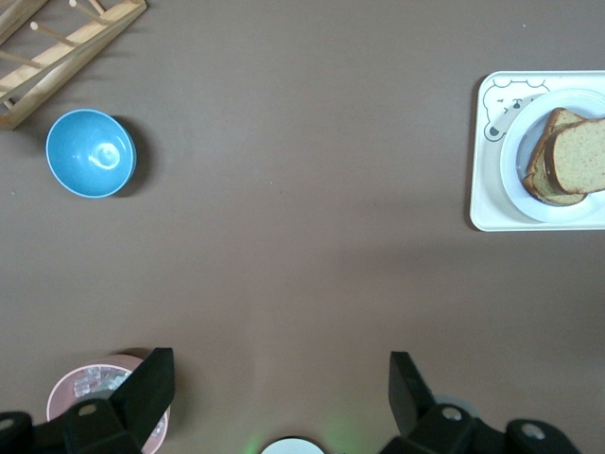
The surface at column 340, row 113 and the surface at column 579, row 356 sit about 64.7 centimetres from each other.
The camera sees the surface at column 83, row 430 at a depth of 9.8 centimetres.
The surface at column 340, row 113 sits 61.2 centimetres from the camera.
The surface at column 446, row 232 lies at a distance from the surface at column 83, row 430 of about 63.8 centimetres.
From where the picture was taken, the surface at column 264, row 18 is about 58.3 centimetres away.
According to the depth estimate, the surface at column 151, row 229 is 64.1 centimetres from the camera.
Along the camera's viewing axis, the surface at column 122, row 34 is 58.3 centimetres out.
